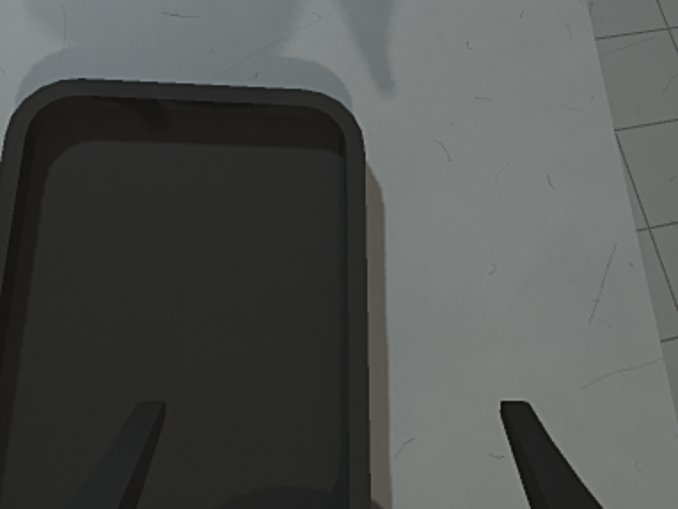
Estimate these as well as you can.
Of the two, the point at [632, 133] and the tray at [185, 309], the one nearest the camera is the tray at [185, 309].
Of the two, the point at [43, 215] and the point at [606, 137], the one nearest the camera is the point at [43, 215].
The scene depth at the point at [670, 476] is 229 mm.
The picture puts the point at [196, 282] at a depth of 216 mm.
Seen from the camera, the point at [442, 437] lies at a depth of 221 mm.
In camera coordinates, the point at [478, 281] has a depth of 232 mm.
